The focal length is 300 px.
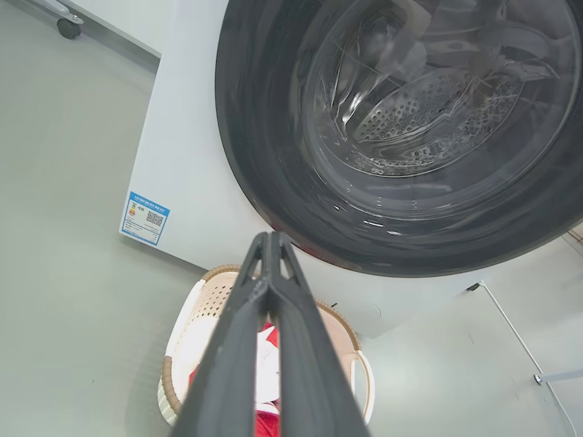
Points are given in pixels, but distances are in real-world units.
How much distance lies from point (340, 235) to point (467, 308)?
953 mm

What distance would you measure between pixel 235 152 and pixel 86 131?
1.675ft

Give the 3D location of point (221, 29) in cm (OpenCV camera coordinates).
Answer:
(-6.8, -18.8, 29.3)

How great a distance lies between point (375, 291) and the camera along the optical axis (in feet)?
1.874

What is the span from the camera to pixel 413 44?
1.127 feet

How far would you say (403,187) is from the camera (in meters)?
0.454

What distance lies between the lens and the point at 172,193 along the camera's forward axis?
448 millimetres

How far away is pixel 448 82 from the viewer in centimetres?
36.8

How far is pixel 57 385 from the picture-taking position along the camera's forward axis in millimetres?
352

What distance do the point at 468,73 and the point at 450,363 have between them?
0.828 metres

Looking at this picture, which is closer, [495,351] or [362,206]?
[362,206]

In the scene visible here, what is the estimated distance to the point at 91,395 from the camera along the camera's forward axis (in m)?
0.367

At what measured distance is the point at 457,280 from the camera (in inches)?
21.16

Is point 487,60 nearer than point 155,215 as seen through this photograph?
Yes

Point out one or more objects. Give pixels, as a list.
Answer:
- basket [209,297]

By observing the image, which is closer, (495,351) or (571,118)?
(571,118)

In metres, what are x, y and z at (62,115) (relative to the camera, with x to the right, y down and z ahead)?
(-0.530, -0.243, 0.645)

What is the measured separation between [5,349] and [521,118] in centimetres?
71.6
